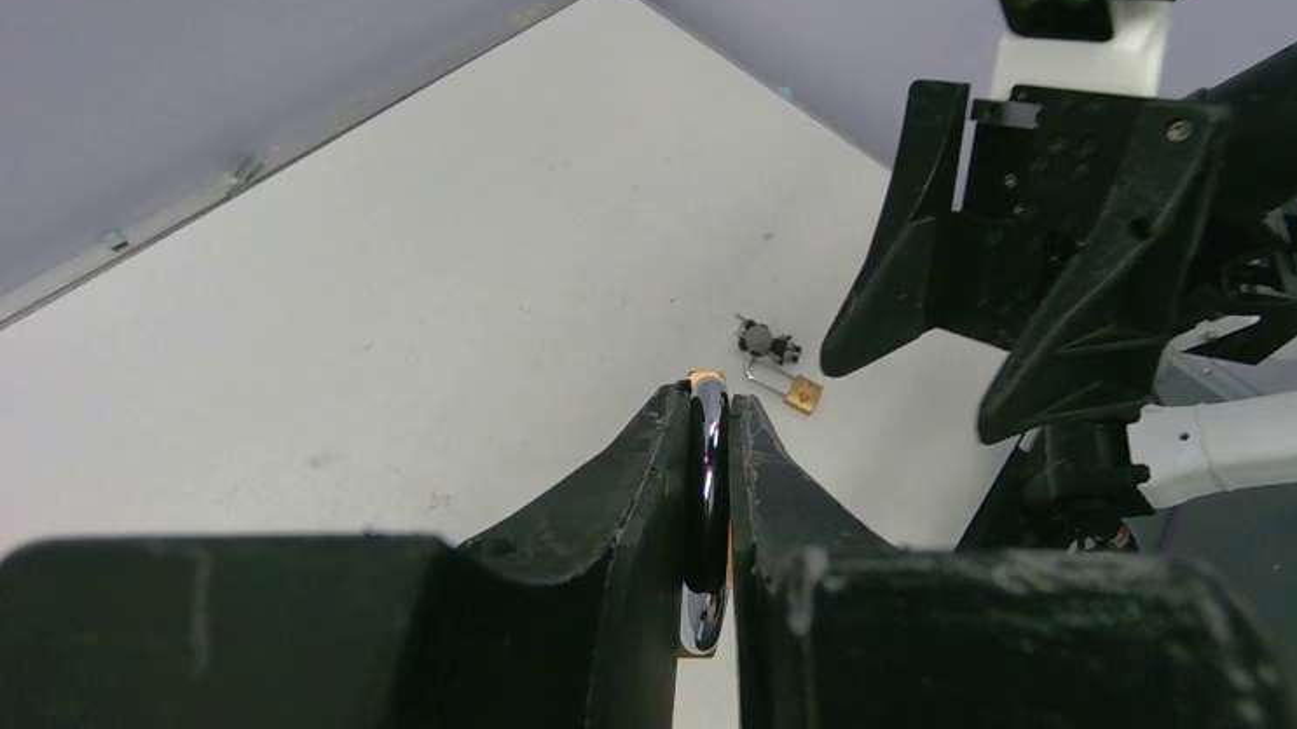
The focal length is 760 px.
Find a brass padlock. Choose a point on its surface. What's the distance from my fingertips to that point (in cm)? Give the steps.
Where the fingertips would meet: at (710, 405), depth: about 14.9 cm
Brass padlock: at (803, 393), depth: about 68.6 cm
Ahead = object depth - fingertip depth = 68.6 - 14.9 = 53.7 cm
Right of the fingertips: about 6.6 cm
Down from the fingertips: about 5.0 cm
Total distance = sqrt(ahead^2 + right^2 + down^2) = sqrt(53.7^2 + 6.6^2 + 5.0^2) = 54.3 cm
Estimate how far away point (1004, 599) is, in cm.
3.2
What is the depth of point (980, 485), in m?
0.68
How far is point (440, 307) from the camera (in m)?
0.67
